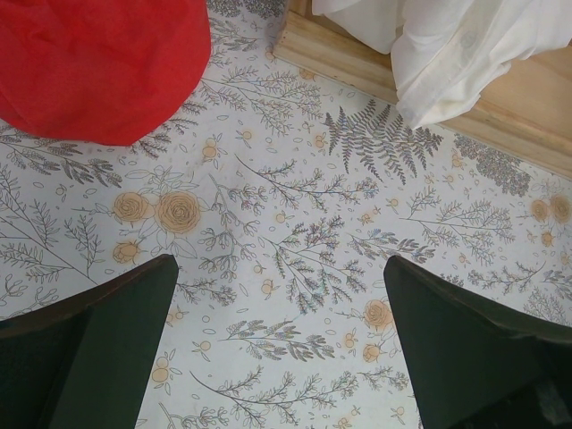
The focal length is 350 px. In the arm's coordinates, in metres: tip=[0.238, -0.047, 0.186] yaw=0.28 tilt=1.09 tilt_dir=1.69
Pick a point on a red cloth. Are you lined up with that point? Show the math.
Red cloth: pixel (96, 71)
Going straight down, the gripper lands at: (223, 275)
Gap right in the image ≈ -0.114 m
Gap up in the image ≈ 0.160 m
Image right, in the arm's axes = (cos(yaw), sin(yaw)) = (cos(0.28), sin(0.28)) = (0.961, 0.276)
Image up, in the arm's axes = (-sin(yaw), cos(yaw)) = (-0.276, 0.961)
Move = gap right × image right + gap up × image up = -0.114 × (0.961, 0.276) + 0.160 × (-0.276, 0.961) = (-0.154, 0.122) m
New position = tip + move = (0.238, -0.047) + (-0.154, 0.122) = (0.084, 0.075) m
Length of the move = √((-0.154)² + 0.122²) = 0.196 m
Lined up (within 0.02 m)? 0.196 ≥ 0.02, so no
